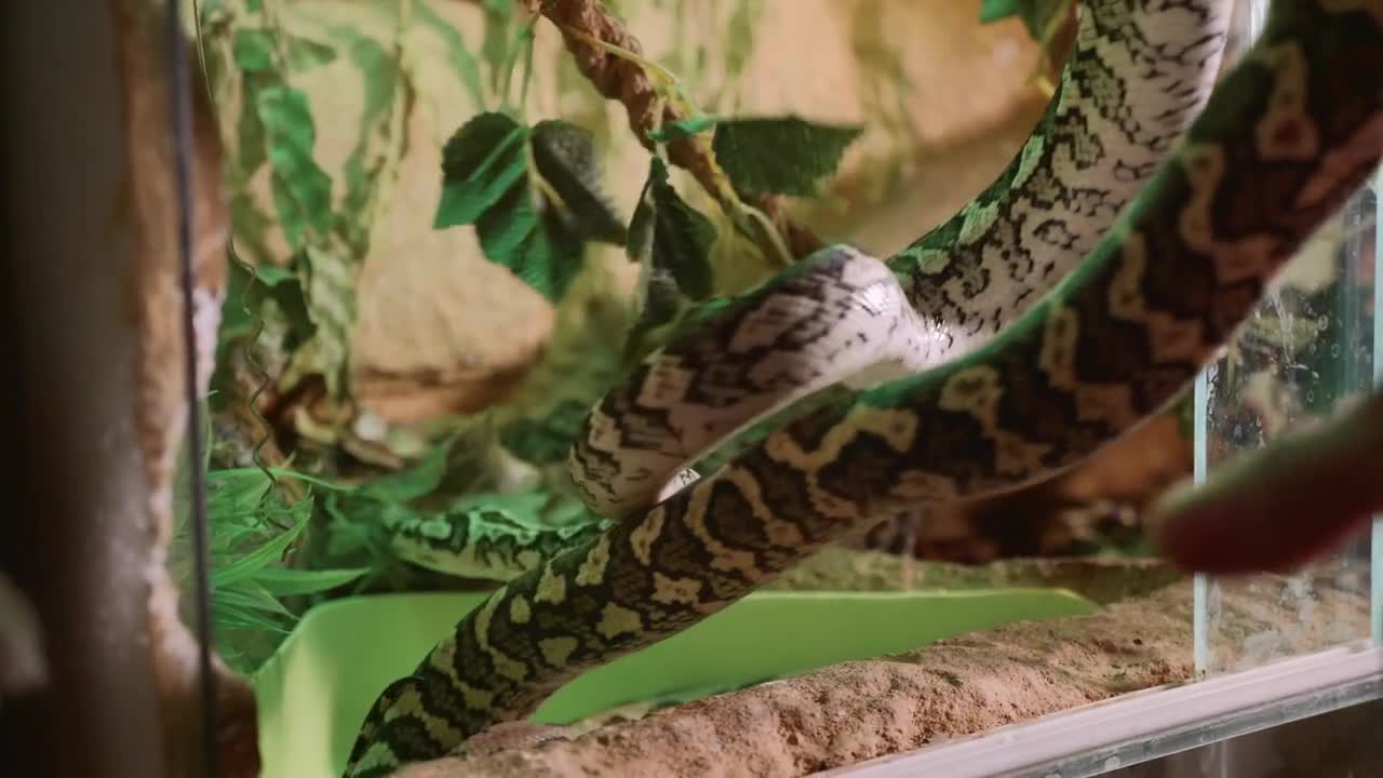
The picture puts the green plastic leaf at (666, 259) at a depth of 48.3 centimetres.
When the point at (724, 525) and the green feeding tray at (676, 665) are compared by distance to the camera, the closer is the point at (724, 525).
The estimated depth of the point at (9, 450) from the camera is 27.4 centimetres.
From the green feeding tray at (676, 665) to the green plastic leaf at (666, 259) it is 17.8 centimetres.
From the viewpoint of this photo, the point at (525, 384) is 68.3 centimetres away.
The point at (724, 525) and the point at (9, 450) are 17.5 centimetres apart.
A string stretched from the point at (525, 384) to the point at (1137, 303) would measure 43.1 centimetres.
